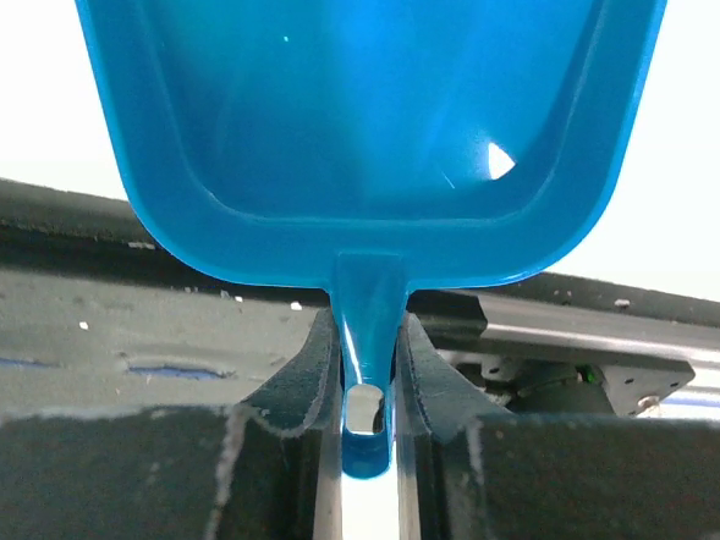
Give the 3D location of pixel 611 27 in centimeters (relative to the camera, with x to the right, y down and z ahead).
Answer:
(5.8, -5.6, 10.8)

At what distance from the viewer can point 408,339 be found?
11.9 cm

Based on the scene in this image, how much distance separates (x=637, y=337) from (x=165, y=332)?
0.867 ft

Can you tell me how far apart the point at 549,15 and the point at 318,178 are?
0.232ft

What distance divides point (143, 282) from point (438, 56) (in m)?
0.145

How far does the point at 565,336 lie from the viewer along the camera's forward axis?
0.268 metres

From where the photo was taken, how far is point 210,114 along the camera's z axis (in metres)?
0.123

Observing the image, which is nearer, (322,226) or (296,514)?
(296,514)

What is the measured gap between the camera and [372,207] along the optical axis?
0.442 feet

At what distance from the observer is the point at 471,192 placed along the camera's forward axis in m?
0.133

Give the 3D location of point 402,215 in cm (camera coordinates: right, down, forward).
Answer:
(1.2, -1.6, 13.6)

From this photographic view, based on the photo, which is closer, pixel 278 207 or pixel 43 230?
pixel 278 207

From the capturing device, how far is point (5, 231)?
0.590ft

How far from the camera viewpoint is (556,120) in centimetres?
12.5

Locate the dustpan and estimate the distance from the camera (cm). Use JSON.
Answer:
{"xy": [372, 95], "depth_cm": 12.4}

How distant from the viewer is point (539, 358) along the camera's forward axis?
268mm

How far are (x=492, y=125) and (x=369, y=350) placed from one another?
0.068m

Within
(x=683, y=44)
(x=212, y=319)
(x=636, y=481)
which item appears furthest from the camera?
(x=212, y=319)
